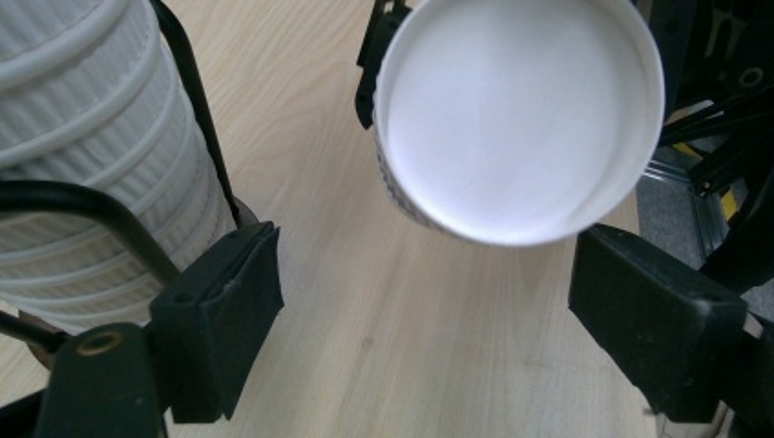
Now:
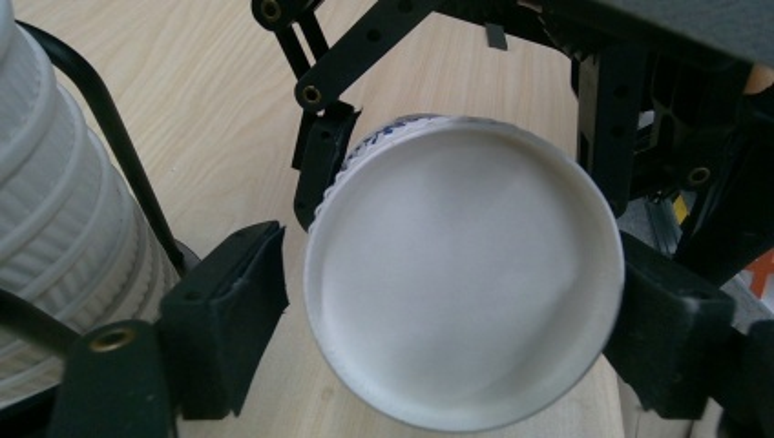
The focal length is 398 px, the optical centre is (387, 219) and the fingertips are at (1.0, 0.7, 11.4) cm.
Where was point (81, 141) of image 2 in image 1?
[173, 93]
